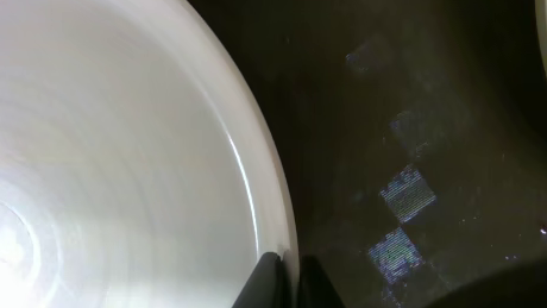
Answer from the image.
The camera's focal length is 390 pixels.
3D dist the spot at pixel (211, 64) to the spot at pixel (252, 41) ... 1.3 cm
measured depth of the spot at pixel (89, 105) ... 10.9 cm
depth of the spot at pixel (95, 45) ... 10.5 cm
farther from lens, the spot at pixel (107, 306) or the spot at pixel (214, 46) ... The spot at pixel (107, 306)
the spot at pixel (211, 64) z-depth ... 10.1 cm
the spot at pixel (214, 46) ↔ the spot at pixel (469, 133) distance ... 7.1 cm
